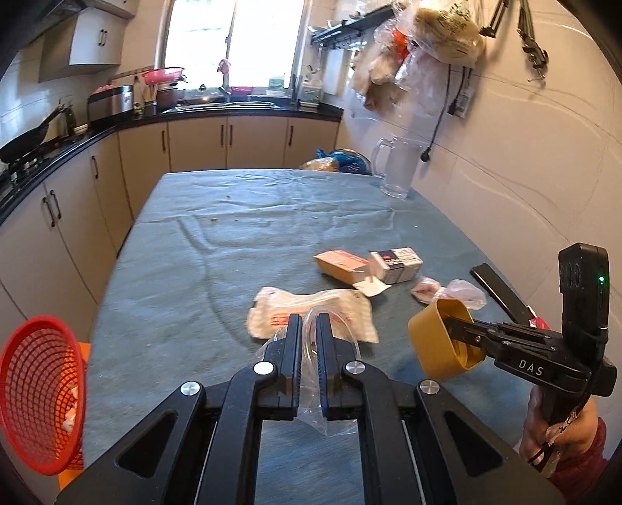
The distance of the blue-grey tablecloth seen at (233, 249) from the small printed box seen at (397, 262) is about 8.8 inches.
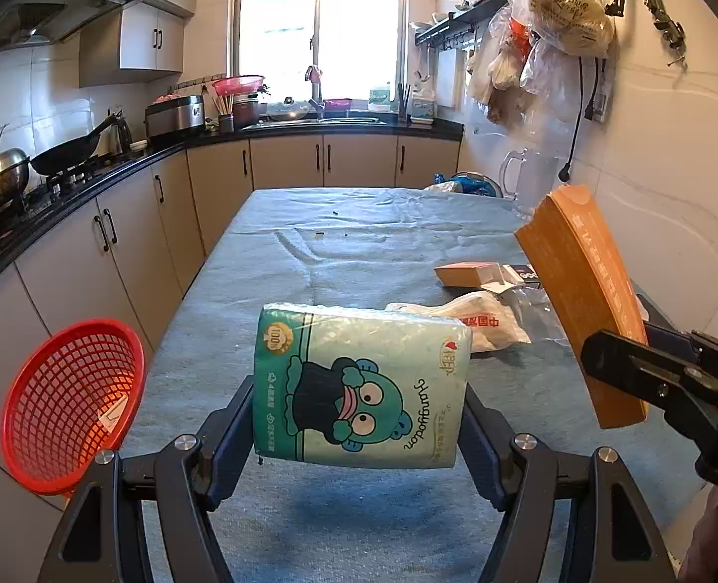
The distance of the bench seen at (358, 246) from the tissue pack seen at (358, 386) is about 12.8 inches.
